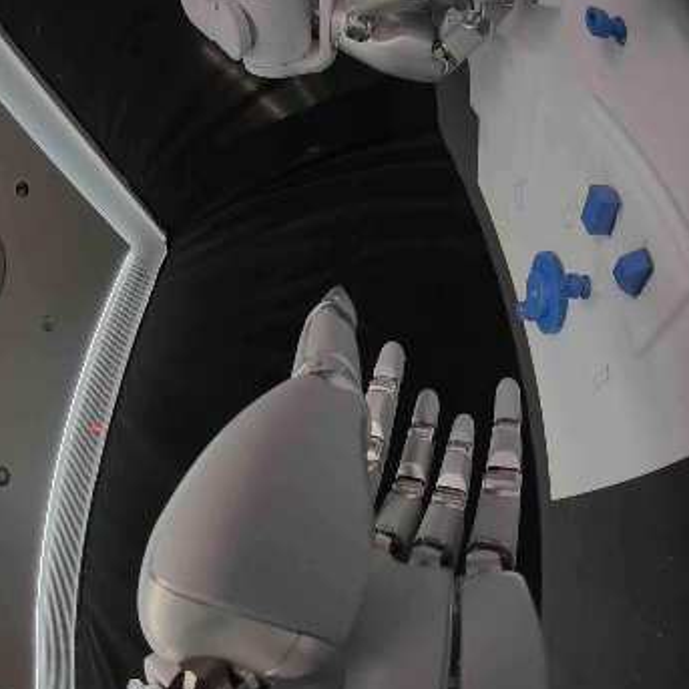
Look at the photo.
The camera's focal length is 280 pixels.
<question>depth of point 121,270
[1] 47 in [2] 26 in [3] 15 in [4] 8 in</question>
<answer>1</answer>
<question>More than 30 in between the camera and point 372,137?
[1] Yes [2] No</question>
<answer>1</answer>
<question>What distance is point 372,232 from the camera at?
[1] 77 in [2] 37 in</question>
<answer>2</answer>
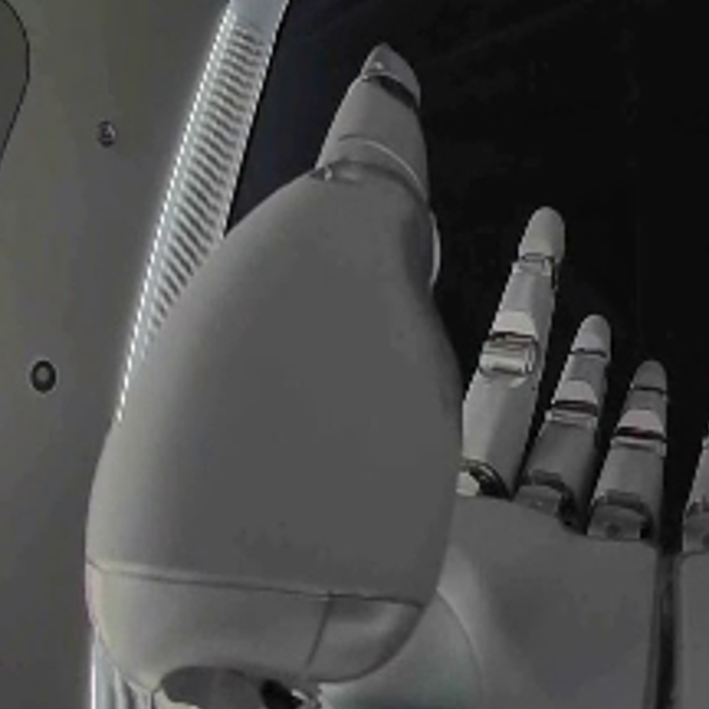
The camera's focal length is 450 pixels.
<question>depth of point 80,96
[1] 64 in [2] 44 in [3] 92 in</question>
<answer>2</answer>
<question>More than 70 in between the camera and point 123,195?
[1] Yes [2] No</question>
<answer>2</answer>
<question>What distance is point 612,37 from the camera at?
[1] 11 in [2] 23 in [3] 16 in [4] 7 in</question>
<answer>2</answer>
